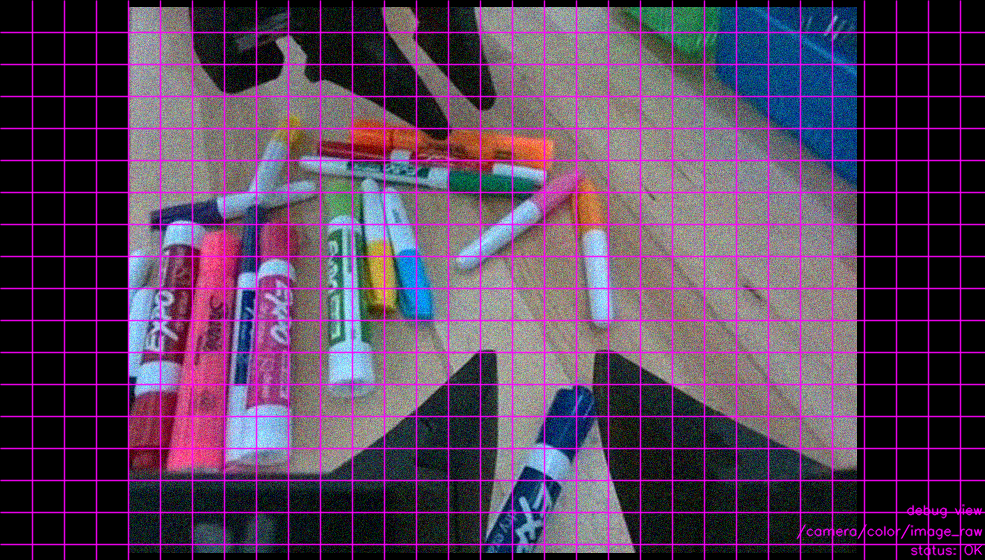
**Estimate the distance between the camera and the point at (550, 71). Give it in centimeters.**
34.6 centimetres

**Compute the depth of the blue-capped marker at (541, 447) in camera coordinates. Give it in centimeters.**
17.9 centimetres

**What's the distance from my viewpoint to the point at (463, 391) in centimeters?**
8.3 centimetres

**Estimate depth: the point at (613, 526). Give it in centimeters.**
17.7 centimetres

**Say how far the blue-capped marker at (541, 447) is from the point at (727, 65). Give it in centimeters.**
27.9 centimetres

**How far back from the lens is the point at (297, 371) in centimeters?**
21.7 centimetres

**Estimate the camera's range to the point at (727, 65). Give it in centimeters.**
31.7 centimetres

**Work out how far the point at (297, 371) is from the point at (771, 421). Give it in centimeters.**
20.1 centimetres

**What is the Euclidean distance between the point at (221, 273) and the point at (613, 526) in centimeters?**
20.3 centimetres

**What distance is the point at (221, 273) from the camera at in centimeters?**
23.3 centimetres

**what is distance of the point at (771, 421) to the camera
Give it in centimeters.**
19.7 centimetres

